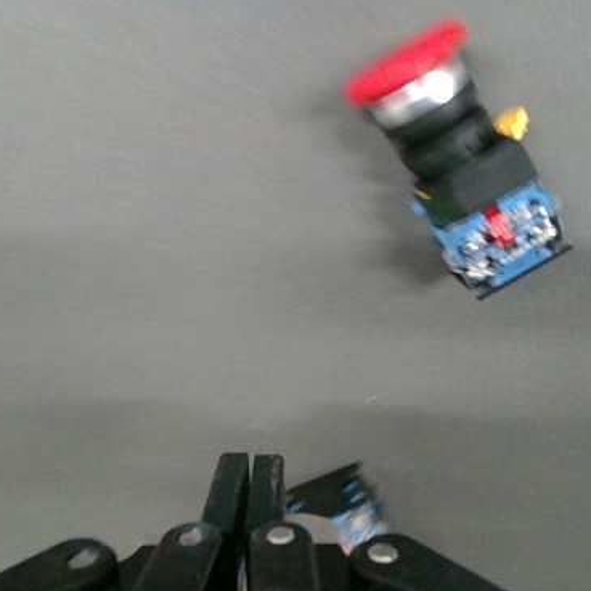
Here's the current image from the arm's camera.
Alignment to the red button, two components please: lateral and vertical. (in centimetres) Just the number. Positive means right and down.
(5.8, -9.4)
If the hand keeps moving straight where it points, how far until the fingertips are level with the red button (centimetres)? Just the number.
2.3
